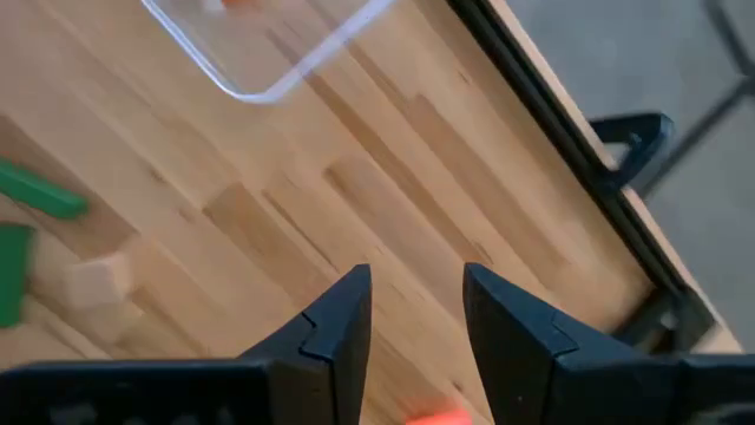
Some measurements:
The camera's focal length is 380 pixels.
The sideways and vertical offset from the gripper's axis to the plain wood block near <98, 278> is 23.4 cm left and 9.5 cm down.
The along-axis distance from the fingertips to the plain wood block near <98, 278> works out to 16.3 cm.
